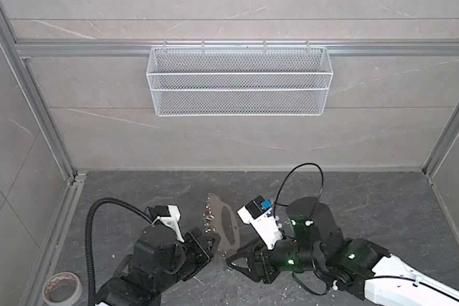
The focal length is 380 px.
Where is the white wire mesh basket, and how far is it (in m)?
(277, 85), 0.897 m
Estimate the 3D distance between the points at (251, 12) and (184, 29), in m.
0.165
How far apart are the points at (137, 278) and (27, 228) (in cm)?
58.7
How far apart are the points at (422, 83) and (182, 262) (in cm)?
84.1
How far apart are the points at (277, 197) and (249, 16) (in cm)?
48.9
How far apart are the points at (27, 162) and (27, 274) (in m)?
0.308
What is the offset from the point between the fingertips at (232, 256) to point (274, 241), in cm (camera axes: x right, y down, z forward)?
7.6, -3.8, -6.9
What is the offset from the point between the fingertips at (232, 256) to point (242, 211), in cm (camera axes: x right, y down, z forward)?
1.9, -9.1, -6.9
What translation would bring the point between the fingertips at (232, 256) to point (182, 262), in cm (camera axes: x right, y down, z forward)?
-8.2, -0.8, -12.5
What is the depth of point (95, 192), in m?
1.181
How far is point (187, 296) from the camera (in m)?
0.955
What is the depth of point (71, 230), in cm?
109.1
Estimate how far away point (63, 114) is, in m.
1.103
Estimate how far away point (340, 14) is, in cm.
88.3
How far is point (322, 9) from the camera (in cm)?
87.1
